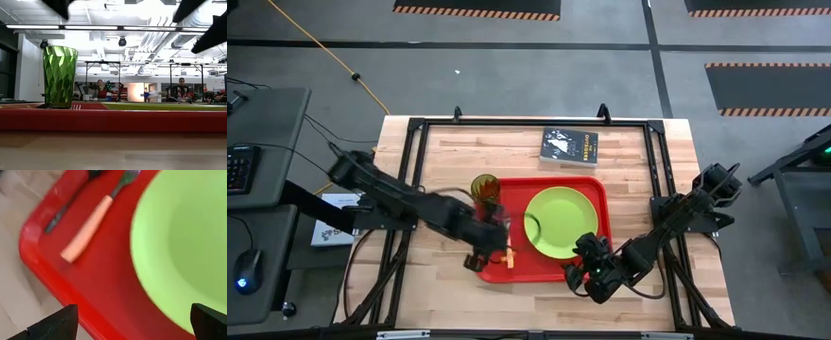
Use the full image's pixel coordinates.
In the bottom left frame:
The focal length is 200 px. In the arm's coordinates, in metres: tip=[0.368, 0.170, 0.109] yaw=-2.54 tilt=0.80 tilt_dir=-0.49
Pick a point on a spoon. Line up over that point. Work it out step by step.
Spoon: pixel (57, 217)
Where the gripper would land: (176, 328)
Gap right in the image ≈ -0.175 m
Gap up in the image ≈ 0.185 m
Image right, in the arm's axes = (cos(yaw), sin(yaw)) = (cos(-2.54), sin(-2.54)) = (-0.824, -0.566)
Image up, in the arm's axes = (-sin(yaw), cos(yaw)) = (0.566, -0.824)
Move = gap right * image right + gap up * image up = -0.175 * (-0.824, -0.566) + 0.185 * (0.566, -0.824) = (0.249, -0.053) m
Target = tip + move = (0.368, 0.170) + (0.249, -0.053) = (0.617, 0.117) m
Length of the move = sqrt(0.249^2 + (-0.053)^2) = 0.255 m
Already lined up (within 0.02 m)? 0.255 >= 0.02, so no
